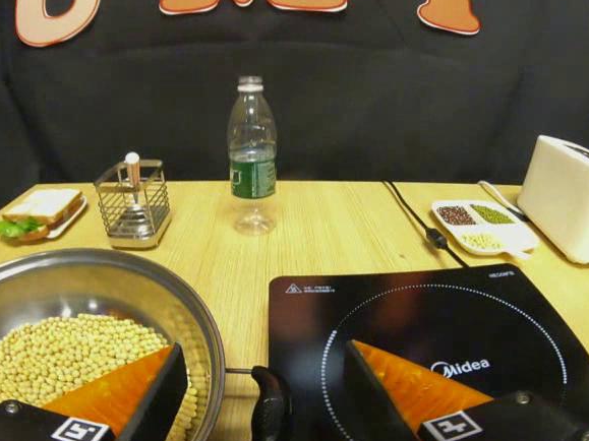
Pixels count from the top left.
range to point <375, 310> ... 0.25m
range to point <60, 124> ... 0.57m
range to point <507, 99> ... 0.60m
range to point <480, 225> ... 0.45m
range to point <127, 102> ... 0.57m
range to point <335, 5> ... 0.49m
